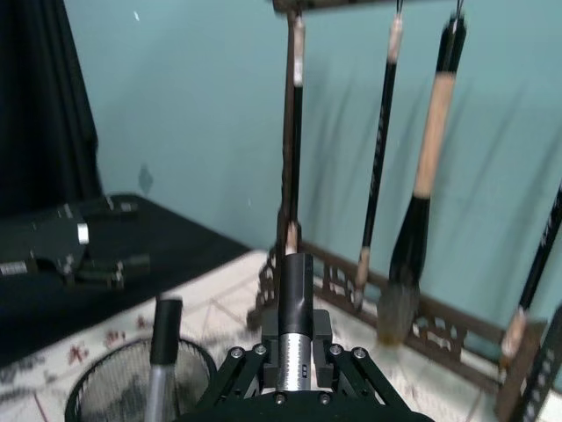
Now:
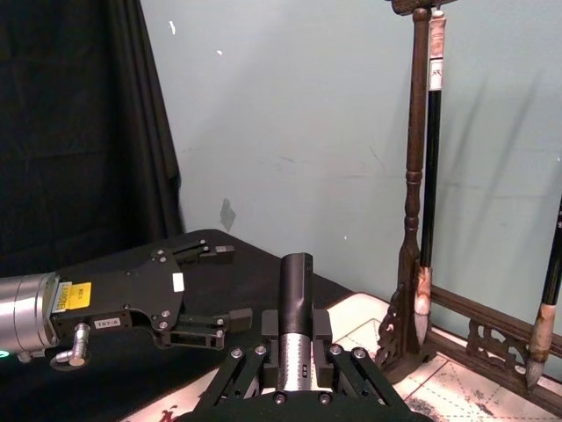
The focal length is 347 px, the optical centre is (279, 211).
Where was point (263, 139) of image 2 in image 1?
[178, 107]
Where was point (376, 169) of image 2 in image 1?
[273, 142]
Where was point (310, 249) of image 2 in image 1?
[219, 211]
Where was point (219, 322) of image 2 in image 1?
[120, 267]
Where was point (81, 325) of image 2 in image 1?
out of view
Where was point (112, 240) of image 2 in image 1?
[21, 200]
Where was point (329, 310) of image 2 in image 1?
[231, 264]
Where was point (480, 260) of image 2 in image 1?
[347, 221]
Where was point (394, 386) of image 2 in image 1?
hidden
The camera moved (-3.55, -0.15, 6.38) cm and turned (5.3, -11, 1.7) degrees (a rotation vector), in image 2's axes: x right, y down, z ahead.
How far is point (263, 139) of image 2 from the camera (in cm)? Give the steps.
Same point in image 1: (178, 107)
Lens distortion: small
Corrected for the turn = (178, 107) rotated by (-5.3, 11, -1.7) degrees = (246, 146)
Parallax in x = 246 - 263 = -17 px
Pixels from centre = 246 - 279 = -33 px
Depth = (focal length * move right - pixels from centre * move ahead) / parallax = (347 * (-3.55) - (-33) * 6.38) / (-17) = (-1231.85 - (-210.54)) / (-17) = -1021.31 / (-17) = 60.1 cm
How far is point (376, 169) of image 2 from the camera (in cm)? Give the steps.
Same point in image 1: (273, 142)
Lens distortion: small
Corrected for the turn = (273, 142) rotated by (-5.3, 11, -1.7) degrees = (338, 173)
Parallax in x = 338 - 376 = -38 px
Pixels from centre = 338 - 279 = 59 px
Depth = (focal length * move right - pixels from centre * move ahead) / parallax = (347 * (-3.55) - 59 * 6.38) / (-38) = (-1231.85 - 376.42) / (-38) = -1608.27 / (-38) = 42.3 cm
